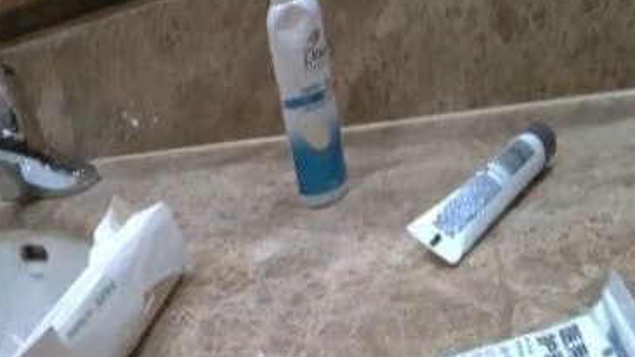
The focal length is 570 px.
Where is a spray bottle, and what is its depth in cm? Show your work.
Location: (302, 80)
Edges: (274, 77), (331, 67)
Apparent span = √((331 - 274)² + (77 - 67)²) = 58 px
Physical span ≈ 3.9 cm
Distance from the camera = focal length × physical span / apparent span = 570 × 3.9 / 58 = 38.3 cm
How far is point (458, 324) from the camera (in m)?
0.266
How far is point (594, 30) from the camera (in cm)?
41.7
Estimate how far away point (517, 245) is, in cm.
30.5
